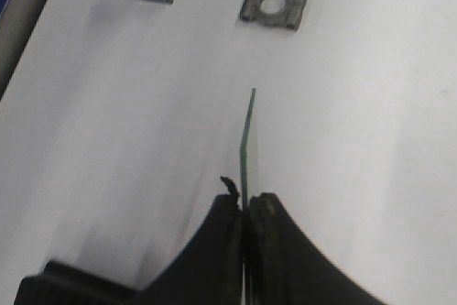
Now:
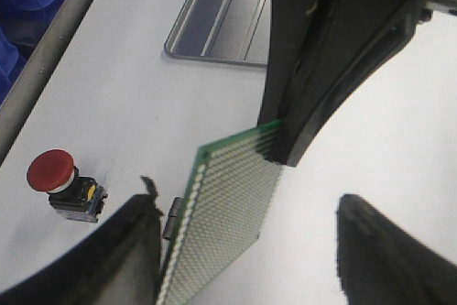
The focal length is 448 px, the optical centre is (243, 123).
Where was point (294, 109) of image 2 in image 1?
out of view
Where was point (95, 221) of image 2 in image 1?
[170, 2]
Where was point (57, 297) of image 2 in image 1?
on the gripper
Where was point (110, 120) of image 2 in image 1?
out of view
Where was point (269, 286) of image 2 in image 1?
[349, 63]
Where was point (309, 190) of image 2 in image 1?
out of view
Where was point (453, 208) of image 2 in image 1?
out of view
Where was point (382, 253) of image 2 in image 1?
on the gripper
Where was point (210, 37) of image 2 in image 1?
out of view
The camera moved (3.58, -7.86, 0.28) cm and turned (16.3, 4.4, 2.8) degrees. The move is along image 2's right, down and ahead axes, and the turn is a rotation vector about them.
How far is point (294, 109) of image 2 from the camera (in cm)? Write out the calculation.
Match in image 1: out of view, so can't triangulate
Depth by eye ≈ 15.6 cm
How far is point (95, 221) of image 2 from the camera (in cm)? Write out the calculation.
Match in image 1: (170, 2)
Lens distortion: small
With the camera's turn undone = (170, 2) rotated by (-16.3, -4.4, -2.8) degrees = (134, 136)
Parallax in y = 136 - 221 = -85 px
Pixels from centre = 136 - 123 = 13 px
Depth = (focal length · move down - pixels from centre · move ahead) / parallax = (448 · (-7.86) - 13 · 0.28) / (-85) = (-3521.28 - 3.64) / (-85) = -3524.92 / (-85) = 41.5 cm
